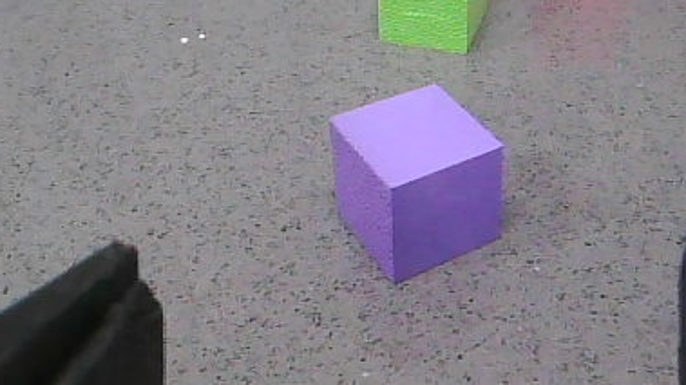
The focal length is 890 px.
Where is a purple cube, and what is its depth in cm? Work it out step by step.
Position in the image: (415, 159)
Opposite edges: (393, 97), (450, 259)
Size in the image = √((450 − 393)² + (259 − 97)²) = 172 px
Real size ≈ 8.2 cm
Distance = focal length × real size ÷ size in the image = 890 × 8.2 ÷ 172 = 42.4 cm
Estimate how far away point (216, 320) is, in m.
0.393
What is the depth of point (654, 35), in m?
0.596
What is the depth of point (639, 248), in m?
0.431
